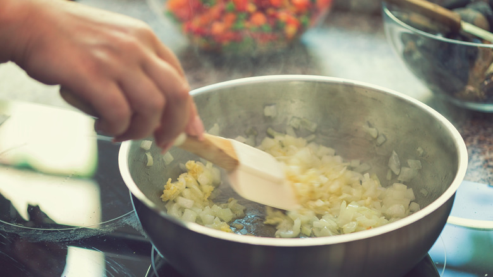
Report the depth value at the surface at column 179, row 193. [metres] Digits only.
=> 0.502
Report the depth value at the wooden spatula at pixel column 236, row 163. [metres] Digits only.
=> 0.460
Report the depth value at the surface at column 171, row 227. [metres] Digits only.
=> 0.388
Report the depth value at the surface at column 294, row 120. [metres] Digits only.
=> 0.562
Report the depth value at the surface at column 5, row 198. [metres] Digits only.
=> 0.528
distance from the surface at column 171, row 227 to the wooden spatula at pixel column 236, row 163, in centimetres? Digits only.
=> 8.7
